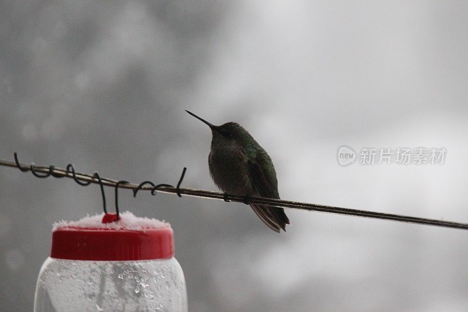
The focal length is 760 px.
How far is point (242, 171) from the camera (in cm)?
49.4
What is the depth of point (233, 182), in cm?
49.8
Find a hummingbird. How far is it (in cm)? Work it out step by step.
Pixel: (244, 170)
Opposite edges: (186, 110), (285, 230)
Apparent span = sqrt((285 - 186)^2 + (230 - 110)^2) = 156 px
Physical span ≈ 10.2 cm
Distance = focal length * physical span / apparent span = 760 * 10.2 / 156 = 49.7 cm
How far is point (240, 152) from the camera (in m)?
0.497
